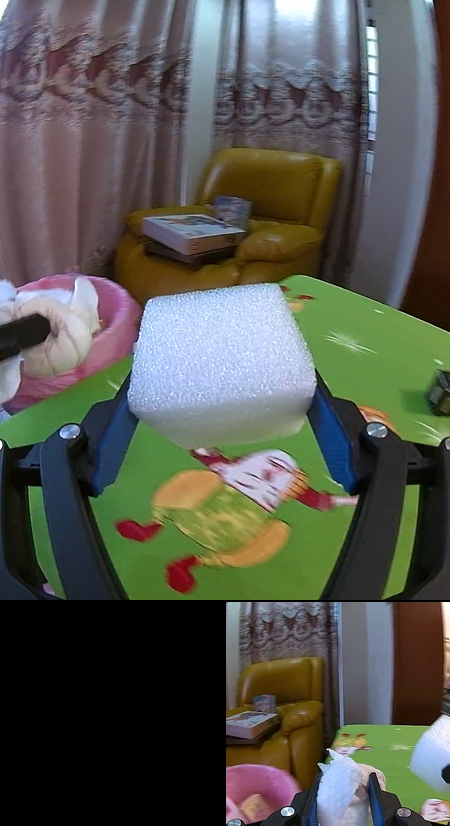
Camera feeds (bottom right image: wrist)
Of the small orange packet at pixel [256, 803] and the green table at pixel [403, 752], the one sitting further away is the green table.
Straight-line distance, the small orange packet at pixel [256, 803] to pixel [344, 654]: 147 cm.
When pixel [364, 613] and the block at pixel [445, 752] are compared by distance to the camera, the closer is the block at pixel [445, 752].
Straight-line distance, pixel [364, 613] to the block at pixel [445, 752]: 162 cm.
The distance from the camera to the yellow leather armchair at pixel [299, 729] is 102 cm.
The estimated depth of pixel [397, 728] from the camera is 58 cm.
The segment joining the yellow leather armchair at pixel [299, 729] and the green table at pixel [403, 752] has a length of 72 cm.
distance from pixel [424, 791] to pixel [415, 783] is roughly 3 cm
